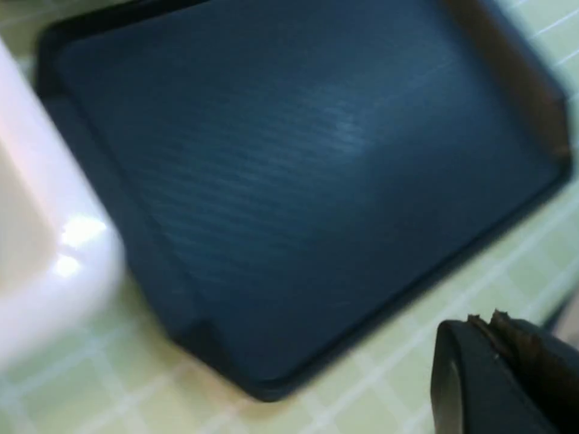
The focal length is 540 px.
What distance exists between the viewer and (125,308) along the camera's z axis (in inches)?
13.04

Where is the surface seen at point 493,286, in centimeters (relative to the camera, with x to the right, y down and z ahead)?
(16.4, 5.6, 44.3)

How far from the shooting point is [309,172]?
0.42 m

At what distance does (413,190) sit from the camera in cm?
45.3

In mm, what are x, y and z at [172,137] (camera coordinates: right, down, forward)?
(-84, -58, 392)

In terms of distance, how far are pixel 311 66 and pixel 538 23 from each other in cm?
30.8

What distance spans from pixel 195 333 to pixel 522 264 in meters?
0.29

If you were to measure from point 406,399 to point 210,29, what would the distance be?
0.32 meters

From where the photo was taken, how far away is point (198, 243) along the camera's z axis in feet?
1.19

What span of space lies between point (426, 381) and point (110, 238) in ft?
0.86

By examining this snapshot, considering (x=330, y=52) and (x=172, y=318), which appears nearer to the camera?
(x=172, y=318)

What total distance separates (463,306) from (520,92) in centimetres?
23.6

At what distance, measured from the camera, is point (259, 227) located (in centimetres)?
38.5

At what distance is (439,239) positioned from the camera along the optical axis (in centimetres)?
44.0

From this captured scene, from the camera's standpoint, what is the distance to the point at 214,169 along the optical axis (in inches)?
15.47

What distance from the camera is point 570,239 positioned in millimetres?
497

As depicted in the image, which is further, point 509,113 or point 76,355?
point 509,113

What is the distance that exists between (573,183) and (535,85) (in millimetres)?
100

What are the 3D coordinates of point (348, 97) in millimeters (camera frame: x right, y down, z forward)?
(50, -102, 469)

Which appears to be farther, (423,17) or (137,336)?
(423,17)

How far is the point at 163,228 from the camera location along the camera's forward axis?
360mm
